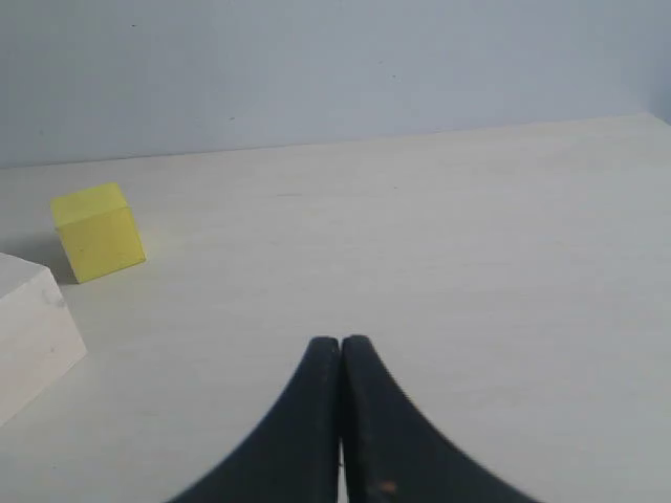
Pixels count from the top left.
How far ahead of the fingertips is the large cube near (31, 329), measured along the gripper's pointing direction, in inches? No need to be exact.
Something like 8 inches.
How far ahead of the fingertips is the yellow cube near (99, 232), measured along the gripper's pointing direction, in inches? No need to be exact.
Something like 13 inches.
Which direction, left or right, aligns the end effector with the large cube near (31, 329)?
Should be left.
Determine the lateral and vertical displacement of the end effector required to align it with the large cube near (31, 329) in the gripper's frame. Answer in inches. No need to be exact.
The alignment correction needed for the large cube near (31, 329) in the end effector's frame is 8 inches left and 4 inches down.
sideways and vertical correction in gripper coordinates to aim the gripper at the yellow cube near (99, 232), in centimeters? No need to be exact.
The gripper should go 20 centimeters left and 9 centimeters down.
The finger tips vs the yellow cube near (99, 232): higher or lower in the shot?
The finger tips are lower in the shot.
